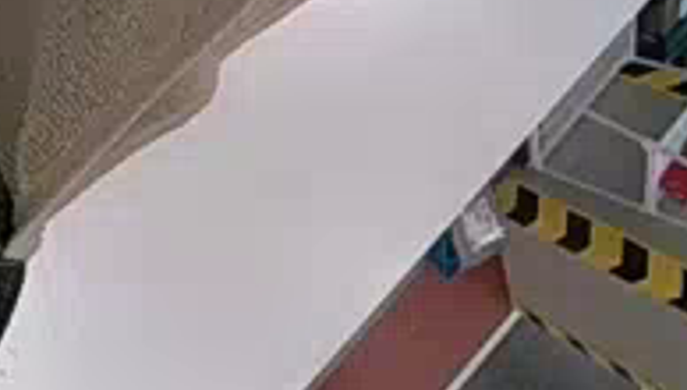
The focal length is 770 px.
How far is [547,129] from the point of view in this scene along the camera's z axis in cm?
248.4

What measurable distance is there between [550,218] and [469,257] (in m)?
0.318

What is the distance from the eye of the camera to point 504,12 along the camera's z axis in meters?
0.620

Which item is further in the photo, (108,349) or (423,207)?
(423,207)

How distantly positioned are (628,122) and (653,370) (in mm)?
864

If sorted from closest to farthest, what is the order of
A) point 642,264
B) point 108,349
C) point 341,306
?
point 108,349
point 341,306
point 642,264

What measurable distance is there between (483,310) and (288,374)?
8.296ft

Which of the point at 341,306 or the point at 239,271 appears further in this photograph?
the point at 341,306

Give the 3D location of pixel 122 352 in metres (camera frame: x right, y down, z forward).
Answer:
(-0.138, 0.098, 0.464)

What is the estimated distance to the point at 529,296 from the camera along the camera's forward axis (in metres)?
2.967

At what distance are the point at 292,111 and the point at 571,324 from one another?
2.616 meters

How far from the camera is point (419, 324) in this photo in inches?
105.67

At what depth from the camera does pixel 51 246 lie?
39.1 centimetres

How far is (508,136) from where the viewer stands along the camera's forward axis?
714 millimetres

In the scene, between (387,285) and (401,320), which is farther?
(401,320)

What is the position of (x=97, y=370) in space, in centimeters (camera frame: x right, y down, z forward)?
(-15.1, 10.7, 45.4)

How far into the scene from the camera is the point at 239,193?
48.1 centimetres

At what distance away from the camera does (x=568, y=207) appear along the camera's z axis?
246.5cm

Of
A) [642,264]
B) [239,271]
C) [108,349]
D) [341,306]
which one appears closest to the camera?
[108,349]

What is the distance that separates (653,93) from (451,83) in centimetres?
224.1

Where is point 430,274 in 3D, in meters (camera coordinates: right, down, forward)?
(0.281, 0.268, 2.573)

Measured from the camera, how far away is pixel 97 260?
0.420 metres

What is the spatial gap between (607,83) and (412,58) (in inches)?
90.25
